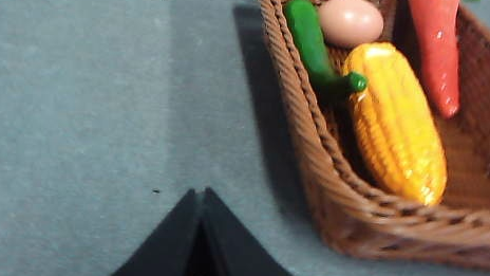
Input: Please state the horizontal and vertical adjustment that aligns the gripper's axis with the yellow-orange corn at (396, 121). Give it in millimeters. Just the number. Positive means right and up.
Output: [+113, -46]
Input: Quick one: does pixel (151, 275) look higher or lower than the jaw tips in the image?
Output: lower
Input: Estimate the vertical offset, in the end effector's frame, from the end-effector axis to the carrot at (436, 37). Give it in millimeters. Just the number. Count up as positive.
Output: -31
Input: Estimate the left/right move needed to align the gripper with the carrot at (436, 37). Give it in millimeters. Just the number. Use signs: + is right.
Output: +193
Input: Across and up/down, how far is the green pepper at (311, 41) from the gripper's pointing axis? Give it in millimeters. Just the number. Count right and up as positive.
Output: [+84, -27]
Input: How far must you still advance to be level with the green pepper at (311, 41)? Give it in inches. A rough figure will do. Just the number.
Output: 10
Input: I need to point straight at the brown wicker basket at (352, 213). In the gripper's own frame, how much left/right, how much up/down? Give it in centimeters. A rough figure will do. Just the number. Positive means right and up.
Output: [+7, -6]
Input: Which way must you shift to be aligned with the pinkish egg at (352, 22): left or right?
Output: right
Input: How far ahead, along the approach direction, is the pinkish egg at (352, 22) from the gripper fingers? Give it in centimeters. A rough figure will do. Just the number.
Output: 30
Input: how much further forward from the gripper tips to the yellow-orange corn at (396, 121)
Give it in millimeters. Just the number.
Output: 150
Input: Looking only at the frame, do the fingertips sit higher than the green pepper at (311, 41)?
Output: no
